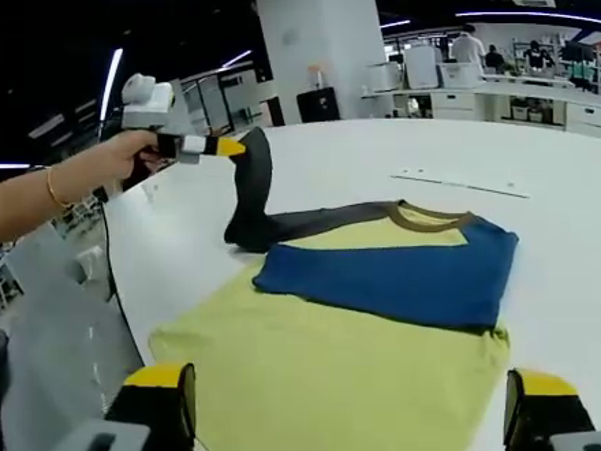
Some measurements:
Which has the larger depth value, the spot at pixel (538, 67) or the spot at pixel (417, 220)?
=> the spot at pixel (538, 67)
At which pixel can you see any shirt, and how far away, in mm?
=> (343, 364), 246 millimetres
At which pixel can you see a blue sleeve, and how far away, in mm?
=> (391, 272), 332 millimetres
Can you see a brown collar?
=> yep
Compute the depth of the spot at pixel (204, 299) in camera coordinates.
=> approx. 396 millimetres
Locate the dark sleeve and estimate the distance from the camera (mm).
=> (252, 189), 419 millimetres
